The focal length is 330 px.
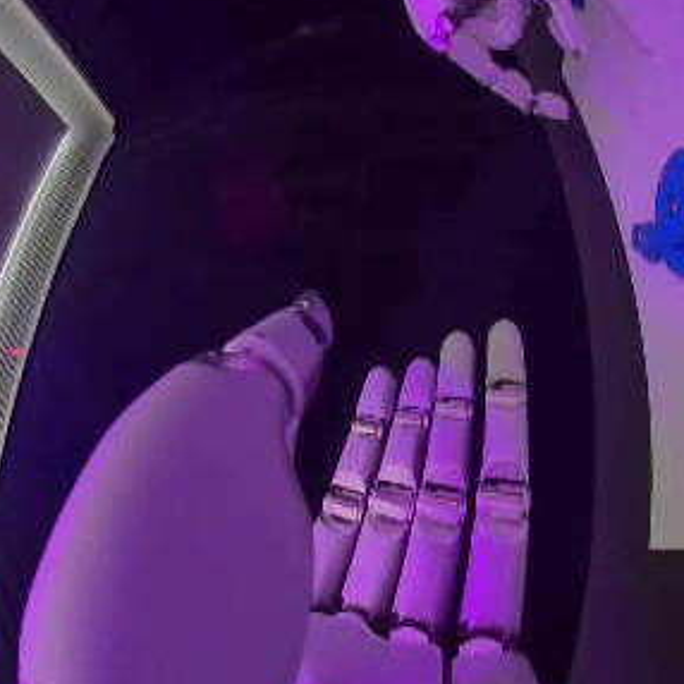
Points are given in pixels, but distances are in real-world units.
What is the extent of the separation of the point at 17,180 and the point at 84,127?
501 millimetres

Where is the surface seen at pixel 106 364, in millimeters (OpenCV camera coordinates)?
(-766, 32, 882)

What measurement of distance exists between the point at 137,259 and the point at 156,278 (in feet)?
0.515

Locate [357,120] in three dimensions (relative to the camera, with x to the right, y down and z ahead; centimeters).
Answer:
(7.2, -58.4, 101.4)

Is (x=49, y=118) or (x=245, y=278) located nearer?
(x=245, y=278)

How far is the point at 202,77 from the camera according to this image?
1404mm

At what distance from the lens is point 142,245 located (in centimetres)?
104.2

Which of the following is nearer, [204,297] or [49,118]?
[204,297]

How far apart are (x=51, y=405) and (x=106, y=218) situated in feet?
2.337

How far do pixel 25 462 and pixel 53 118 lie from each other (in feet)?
5.026

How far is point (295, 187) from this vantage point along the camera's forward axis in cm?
95.7

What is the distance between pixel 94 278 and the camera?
1056mm

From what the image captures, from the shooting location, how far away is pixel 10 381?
36.96 inches

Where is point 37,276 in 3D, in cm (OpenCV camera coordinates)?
(-141.4, -33.7, 110.3)

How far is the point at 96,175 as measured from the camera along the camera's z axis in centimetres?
138.3

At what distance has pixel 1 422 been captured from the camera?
871 millimetres

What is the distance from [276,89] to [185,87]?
2.098ft

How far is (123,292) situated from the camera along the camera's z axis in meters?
0.978

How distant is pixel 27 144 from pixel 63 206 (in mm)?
372

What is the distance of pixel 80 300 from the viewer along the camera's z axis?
1039 millimetres
